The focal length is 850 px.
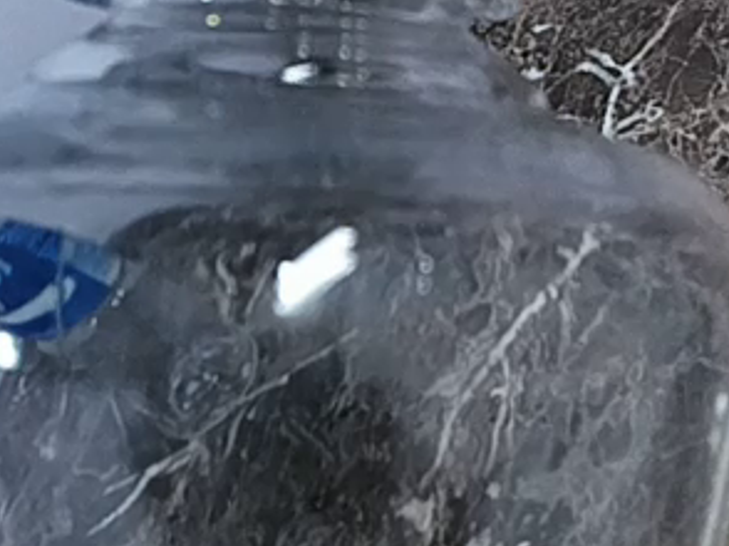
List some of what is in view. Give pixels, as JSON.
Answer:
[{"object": "unlabelled bottle", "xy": [286, 450]}]

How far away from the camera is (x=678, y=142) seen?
0.318 m

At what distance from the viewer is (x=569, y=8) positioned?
39.3cm

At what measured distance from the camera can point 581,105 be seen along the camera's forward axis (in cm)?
35.6

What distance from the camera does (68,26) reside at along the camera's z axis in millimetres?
589

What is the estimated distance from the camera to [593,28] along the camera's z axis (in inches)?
14.80
